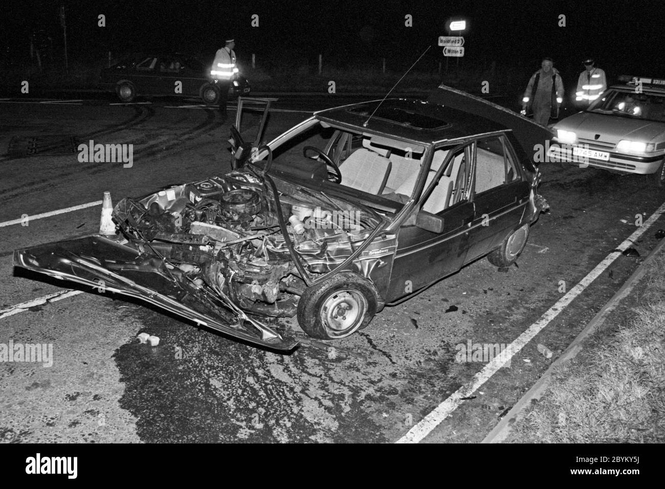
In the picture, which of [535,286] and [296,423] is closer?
[296,423]

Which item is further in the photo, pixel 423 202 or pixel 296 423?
pixel 423 202

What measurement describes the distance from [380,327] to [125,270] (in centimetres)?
233

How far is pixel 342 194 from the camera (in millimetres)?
5559

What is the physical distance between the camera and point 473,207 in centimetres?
588

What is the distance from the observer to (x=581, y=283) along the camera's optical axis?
6.80 metres

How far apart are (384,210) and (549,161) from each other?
6750 millimetres

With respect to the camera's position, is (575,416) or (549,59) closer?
(575,416)

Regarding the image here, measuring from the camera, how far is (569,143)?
1064 cm

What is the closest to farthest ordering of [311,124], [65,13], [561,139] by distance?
[311,124]
[561,139]
[65,13]

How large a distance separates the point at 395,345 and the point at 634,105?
27.2 ft

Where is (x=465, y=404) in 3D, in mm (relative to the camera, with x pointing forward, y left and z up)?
(4605, -1017, -1229)

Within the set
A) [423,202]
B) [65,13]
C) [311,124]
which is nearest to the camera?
[423,202]

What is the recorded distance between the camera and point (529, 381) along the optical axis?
4953 millimetres

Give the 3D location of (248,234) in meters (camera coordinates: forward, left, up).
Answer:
(5.14, 0.72, 0.09)

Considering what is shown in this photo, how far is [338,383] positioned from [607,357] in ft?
7.70

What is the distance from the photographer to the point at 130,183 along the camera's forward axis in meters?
9.21

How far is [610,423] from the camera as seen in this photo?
14.1 ft

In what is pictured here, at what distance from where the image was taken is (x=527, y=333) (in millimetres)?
5695

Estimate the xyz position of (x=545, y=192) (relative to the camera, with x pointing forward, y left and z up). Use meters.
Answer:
(9.95, -3.53, 0.86)

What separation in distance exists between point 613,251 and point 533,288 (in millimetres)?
1800

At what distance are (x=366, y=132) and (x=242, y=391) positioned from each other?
2.69m
